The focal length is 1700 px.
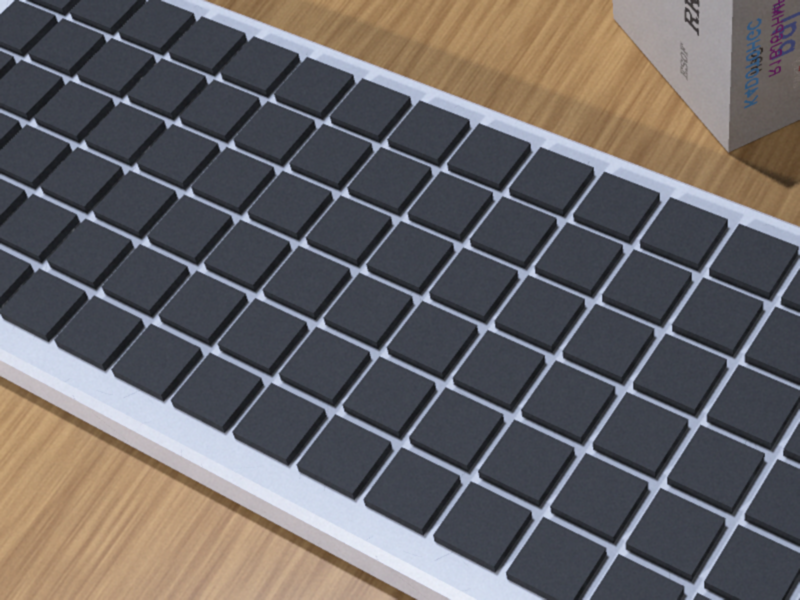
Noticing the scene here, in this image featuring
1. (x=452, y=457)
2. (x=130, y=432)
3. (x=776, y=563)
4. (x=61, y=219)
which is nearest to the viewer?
(x=776, y=563)

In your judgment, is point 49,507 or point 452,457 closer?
point 452,457

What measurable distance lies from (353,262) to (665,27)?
0.109 m

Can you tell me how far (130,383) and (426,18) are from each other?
0.154 meters

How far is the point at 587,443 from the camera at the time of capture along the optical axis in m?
0.390

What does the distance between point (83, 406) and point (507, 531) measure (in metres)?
0.114

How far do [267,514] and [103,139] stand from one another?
126mm

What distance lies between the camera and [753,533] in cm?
36.7

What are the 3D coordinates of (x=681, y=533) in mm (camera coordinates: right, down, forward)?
(61, 51, 369)

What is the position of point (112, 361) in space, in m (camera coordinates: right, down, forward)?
(-0.072, 0.015, 0.422)

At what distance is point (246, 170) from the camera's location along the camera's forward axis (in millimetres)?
452

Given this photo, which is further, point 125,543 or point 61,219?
point 61,219

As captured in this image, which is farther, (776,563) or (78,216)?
(78,216)

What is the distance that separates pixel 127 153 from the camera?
462 mm

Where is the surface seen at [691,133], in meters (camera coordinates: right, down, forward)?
(0.079, -0.045, 0.462)

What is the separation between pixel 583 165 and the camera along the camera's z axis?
43.8cm

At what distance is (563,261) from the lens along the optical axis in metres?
0.419

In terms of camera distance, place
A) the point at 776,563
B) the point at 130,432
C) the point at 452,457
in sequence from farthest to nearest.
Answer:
the point at 130,432
the point at 452,457
the point at 776,563

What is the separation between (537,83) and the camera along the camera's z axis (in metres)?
0.481

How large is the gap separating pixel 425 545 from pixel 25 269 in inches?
5.34

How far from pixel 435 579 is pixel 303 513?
0.036m

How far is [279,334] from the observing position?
1.369ft

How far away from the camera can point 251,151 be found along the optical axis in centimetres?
45.9
